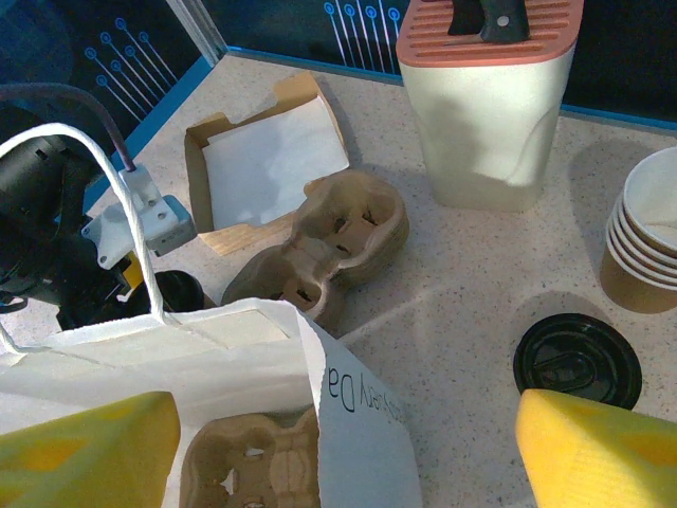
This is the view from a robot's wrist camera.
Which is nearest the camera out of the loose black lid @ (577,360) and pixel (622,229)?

pixel (622,229)

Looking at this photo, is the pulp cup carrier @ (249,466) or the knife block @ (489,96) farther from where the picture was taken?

the pulp cup carrier

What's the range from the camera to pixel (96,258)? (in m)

roughly 0.320m

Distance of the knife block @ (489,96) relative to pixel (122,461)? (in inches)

roughly 13.1in

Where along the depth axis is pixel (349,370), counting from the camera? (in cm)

roughly 21.2cm

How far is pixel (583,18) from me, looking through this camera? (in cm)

roughly 42.6cm

